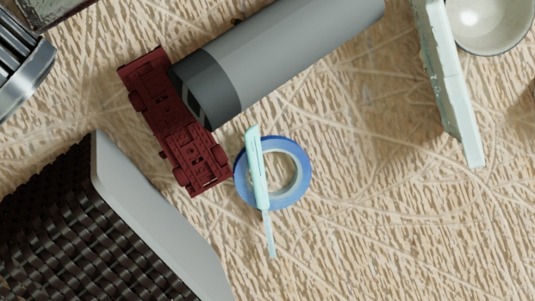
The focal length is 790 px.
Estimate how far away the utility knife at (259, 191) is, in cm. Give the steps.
Edges: (252, 125), (270, 257)
Physical span parallel to the image plane ≈ 15.8 cm
Span in the image = √((270 - 252)² + (257 - 125)²) = 133 px
Depth = focal length × physical span / span in the image = 790 × 15.8 / 133 = 93.8 cm
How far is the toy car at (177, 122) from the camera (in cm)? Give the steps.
Edges: (136, 59), (212, 187)
Physical span parallel to the image plane ≈ 16.9 cm
Span in the image = √((212 - 136)² + (187 - 59)²) = 149 px
Depth = focal length × physical span / span in the image = 790 × 16.9 / 149 = 89.6 cm
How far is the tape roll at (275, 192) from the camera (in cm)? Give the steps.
Edges: (233, 173), (312, 173)
Physical span parallel to the image plane ≈ 9.6 cm
Span in the image = 312 - 233 = 79 px
Depth = focal length × physical span / span in the image = 790 × 9.6 / 79 = 96.0 cm
